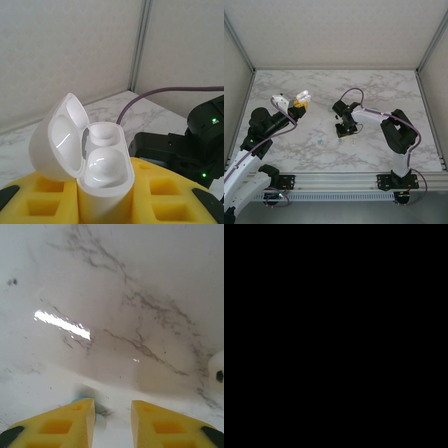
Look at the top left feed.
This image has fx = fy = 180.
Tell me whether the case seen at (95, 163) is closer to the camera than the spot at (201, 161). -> Yes.
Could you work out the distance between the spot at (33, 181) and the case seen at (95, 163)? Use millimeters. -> I'd say 23 millimeters.
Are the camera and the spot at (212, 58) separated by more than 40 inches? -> No.
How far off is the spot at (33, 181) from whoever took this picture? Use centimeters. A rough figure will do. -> Somewhere near 6 centimeters.
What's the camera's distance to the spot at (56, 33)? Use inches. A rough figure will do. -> Estimated at 23 inches.
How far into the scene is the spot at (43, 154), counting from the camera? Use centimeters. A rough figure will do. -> The spot at (43, 154) sits about 6 centimeters away.
